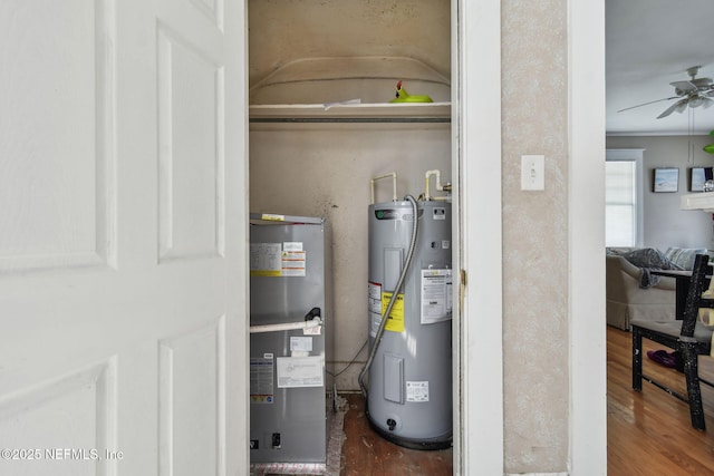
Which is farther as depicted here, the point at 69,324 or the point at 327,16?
the point at 327,16

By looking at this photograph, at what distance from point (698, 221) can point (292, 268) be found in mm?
6968

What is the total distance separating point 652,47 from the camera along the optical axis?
3076mm

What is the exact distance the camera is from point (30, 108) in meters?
0.54

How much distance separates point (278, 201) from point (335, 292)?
2.41 feet

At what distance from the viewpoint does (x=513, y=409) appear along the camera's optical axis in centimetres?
113

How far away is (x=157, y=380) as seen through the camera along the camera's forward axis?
2.48 ft

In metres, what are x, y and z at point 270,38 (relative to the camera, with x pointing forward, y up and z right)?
(2.14, 1.23, -0.53)

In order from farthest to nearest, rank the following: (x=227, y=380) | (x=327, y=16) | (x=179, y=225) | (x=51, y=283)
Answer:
1. (x=327, y=16)
2. (x=227, y=380)
3. (x=179, y=225)
4. (x=51, y=283)

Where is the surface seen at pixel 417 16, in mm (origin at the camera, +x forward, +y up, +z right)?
(2039, 1308, 358)

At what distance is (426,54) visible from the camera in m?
2.21

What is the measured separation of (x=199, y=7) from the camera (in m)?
0.91

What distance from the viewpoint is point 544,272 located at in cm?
113

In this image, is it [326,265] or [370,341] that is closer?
[370,341]

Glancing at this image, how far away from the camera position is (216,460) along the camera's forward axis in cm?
97

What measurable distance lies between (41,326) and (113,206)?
0.23m

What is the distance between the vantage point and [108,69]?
2.15 ft

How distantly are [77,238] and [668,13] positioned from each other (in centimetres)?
385

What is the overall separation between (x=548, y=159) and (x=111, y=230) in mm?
1211

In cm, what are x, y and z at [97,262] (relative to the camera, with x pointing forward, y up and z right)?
(62, -4, -47)

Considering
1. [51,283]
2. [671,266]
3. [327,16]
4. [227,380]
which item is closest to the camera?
[51,283]

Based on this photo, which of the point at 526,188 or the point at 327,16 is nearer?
the point at 526,188

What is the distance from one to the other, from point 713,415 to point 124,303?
9.85 ft
